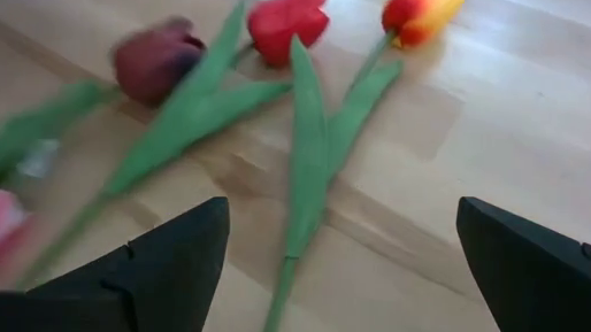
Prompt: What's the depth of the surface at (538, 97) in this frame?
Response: ~19.0cm

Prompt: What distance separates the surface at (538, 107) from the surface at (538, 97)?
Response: ~0.7cm

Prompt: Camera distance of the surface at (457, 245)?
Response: ~15.9cm

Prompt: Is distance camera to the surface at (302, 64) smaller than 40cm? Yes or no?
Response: yes

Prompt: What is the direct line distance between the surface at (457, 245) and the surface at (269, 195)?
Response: ~8.7cm

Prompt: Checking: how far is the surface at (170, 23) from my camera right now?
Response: ~18.8cm

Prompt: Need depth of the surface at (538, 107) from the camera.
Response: ~18.7cm

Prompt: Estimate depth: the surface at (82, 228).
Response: ~17.9cm

